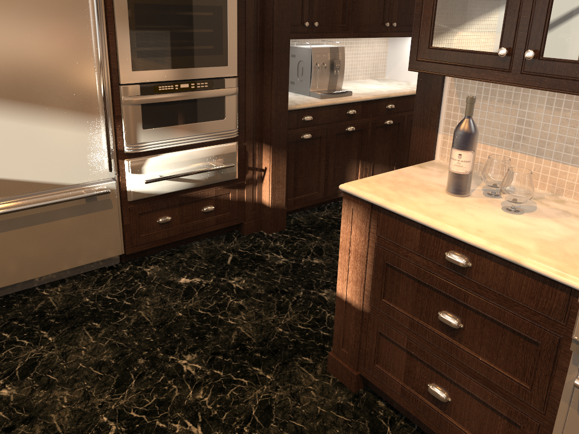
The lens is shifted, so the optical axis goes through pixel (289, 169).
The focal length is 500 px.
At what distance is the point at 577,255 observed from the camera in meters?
1.45

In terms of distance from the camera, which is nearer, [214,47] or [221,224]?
[214,47]

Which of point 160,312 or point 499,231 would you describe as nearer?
point 499,231

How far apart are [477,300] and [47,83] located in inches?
87.4

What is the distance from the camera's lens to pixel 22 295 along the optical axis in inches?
109

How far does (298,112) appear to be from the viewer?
358cm

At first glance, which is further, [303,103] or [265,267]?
[303,103]

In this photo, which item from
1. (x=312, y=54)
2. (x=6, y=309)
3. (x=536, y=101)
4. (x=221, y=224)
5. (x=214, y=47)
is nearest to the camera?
(x=536, y=101)

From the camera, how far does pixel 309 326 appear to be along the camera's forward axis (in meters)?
2.58

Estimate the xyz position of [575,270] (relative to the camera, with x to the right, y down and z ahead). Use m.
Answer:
(0.79, 0.28, 1.37)

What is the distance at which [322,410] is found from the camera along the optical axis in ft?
6.72

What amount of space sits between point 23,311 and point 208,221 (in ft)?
3.93

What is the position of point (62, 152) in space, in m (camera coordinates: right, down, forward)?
(-1.21, -0.09, 2.66)

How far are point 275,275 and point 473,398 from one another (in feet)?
5.09

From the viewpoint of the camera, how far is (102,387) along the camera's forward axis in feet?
7.00

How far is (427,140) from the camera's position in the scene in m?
2.38

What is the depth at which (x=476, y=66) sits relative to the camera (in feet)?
5.89

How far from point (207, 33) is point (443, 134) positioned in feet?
5.02

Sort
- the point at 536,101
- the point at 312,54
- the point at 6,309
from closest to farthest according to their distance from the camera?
1. the point at 536,101
2. the point at 6,309
3. the point at 312,54

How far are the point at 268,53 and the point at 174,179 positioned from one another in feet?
3.32

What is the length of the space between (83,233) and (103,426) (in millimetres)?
1200

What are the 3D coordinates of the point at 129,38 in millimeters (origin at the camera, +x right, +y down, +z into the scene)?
(-871, -713, 2712)

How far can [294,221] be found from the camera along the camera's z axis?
3.83 meters
